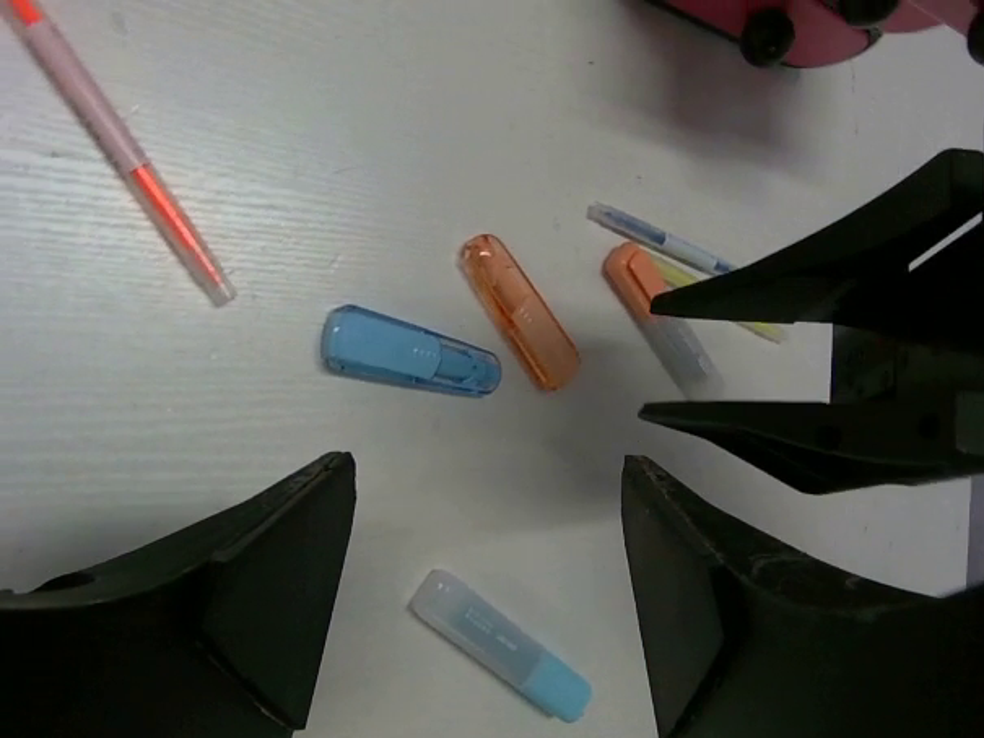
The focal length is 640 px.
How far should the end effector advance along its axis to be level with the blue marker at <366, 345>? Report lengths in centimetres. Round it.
The blue marker at <366, 345> is 10 centimetres ahead.
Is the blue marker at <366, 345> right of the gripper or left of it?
The blue marker at <366, 345>? left.
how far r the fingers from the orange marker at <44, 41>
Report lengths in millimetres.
202 millimetres from the fingertips.
